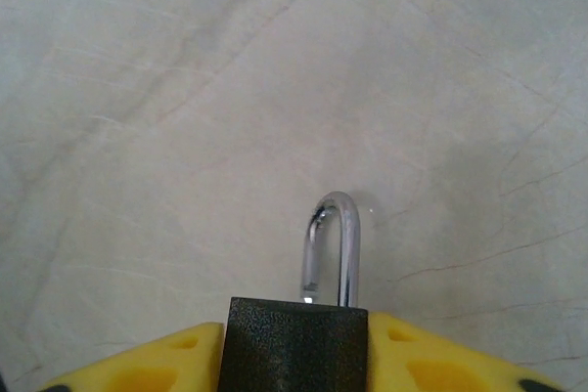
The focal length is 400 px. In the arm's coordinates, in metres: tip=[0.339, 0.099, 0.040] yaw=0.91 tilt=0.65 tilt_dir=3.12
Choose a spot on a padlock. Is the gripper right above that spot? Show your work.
Padlock: pixel (290, 365)
Where the gripper would land: (290, 340)
Error right in the image ≈ 0.007 m
Error up in the image ≈ 0.001 m
Image right, in the arm's axes = (cos(yaw), sin(yaw)) = (cos(0.91), sin(0.91)) = (0.614, 0.790)
Image up, in the arm's axes = (-sin(yaw), cos(yaw)) = (-0.790, 0.614)
Move = error right × image right + error up × image up = 0.007 × (0.614, 0.790) + 0.001 × (-0.790, 0.614) = (0.004, 0.006) m
Target = tip + move = (0.339, 0.099) + (0.004, 0.006) = (0.343, 0.105) m
Length of the move = √(0.004² + 0.006²) = 0.007 m
Lined up (within 0.02 m)? 0.007 < 0.02, so yes
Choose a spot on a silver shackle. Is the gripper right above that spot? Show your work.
Silver shackle: pixel (331, 247)
Where the gripper would land: (290, 340)
Error right in the image ≈ 0.002 m
Error up in the image ≈ 0.019 m
Image right, in the arm's axes = (cos(yaw), sin(yaw)) = (cos(0.91), sin(0.91)) = (0.614, 0.790)
Image up, in the arm's axes = (-sin(yaw), cos(yaw)) = (-0.790, 0.614)
Move = error right × image right + error up × image up = 0.002 × (0.614, 0.790) + 0.019 × (-0.790, 0.614) = (-0.014, 0.013) m
Target = tip + move = (0.339, 0.099) + (-0.014, 0.013) = (0.325, 0.112) m
Length of the move = √((-0.014)² + 0.013²) = 0.019 m
Lined up (within 0.02 m)? 0.019 < 0.02, so yes
